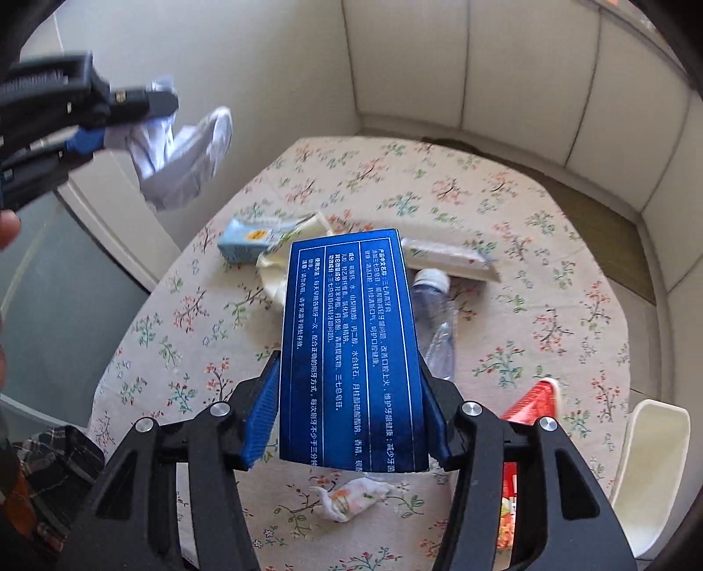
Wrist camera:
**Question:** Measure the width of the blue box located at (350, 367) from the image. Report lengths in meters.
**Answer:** Around 0.053 meters

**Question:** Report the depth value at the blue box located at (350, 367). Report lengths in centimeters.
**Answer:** Around 9.6 centimeters

